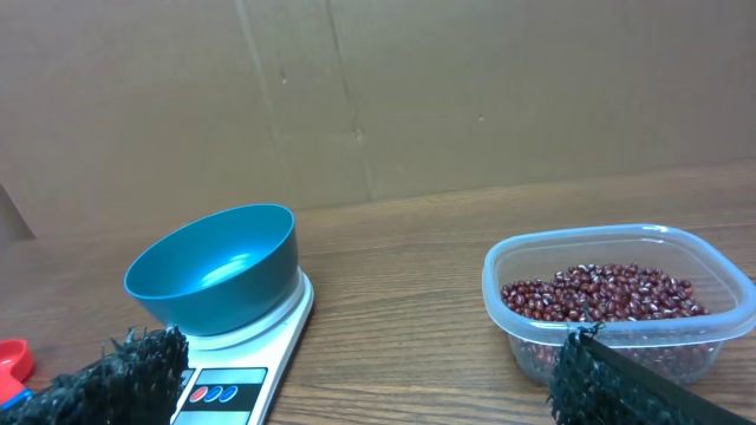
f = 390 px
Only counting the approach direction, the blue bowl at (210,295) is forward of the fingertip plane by 0.18m.
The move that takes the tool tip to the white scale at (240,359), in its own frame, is 0.12m to the left, 0.19m down and 0.18m forward.
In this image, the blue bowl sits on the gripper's left.
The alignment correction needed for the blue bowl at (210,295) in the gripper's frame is 0.14m to the left and 0.12m down.
